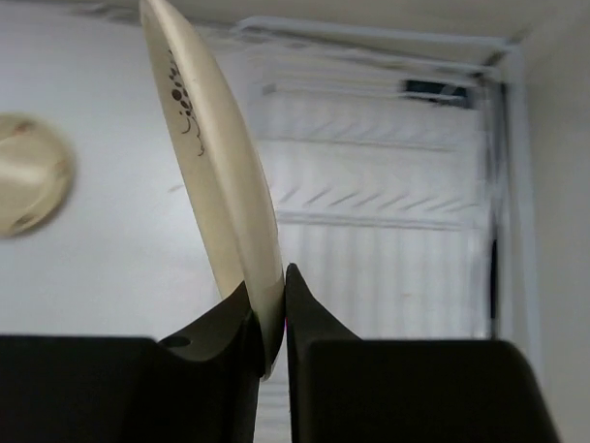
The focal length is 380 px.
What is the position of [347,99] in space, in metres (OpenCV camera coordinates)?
(0.071, -0.165, 0.516)

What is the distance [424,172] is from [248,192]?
0.448 m

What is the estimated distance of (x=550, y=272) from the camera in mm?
439

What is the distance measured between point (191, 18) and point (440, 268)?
0.476 metres

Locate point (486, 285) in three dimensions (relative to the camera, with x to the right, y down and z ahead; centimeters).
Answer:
(24.4, 8.1, 47.8)

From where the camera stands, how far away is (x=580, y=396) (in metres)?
0.366

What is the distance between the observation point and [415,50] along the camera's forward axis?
53.1 centimetres

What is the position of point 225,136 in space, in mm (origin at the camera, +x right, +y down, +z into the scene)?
(-18, -22, 97)

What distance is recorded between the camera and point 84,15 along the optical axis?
0.518m

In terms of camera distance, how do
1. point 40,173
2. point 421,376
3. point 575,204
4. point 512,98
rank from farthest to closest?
point 512,98 > point 40,173 > point 575,204 > point 421,376

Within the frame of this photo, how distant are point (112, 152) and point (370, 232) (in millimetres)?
345

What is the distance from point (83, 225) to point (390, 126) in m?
0.414

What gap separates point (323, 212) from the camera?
0.485 m

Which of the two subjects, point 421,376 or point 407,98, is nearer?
point 421,376

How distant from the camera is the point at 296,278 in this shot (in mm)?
123

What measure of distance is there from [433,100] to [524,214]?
19.4 cm

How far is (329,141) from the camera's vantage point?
0.503 meters

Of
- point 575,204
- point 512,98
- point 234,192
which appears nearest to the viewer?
point 234,192

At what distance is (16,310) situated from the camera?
17.41 inches

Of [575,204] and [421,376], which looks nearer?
[421,376]

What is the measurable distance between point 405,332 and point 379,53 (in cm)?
37.6

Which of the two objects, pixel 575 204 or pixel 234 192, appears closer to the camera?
pixel 234 192

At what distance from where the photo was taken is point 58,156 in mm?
479
